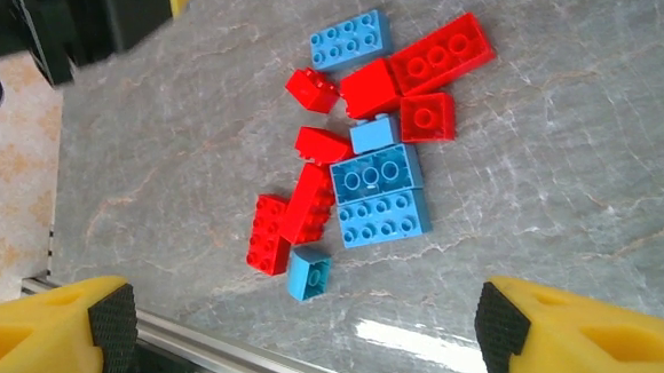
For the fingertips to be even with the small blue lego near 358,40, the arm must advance 27 centimetres.
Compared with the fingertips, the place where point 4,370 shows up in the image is lower.
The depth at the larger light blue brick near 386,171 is 32 centimetres.
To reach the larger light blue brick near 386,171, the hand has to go right.
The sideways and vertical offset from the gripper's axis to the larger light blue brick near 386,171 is 6 centimetres to the right and 10 centimetres down.
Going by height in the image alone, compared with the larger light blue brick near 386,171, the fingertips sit lower.
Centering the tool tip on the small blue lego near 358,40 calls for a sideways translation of 4 centimetres to the right.
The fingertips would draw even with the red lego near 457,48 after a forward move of 23 centimetres.
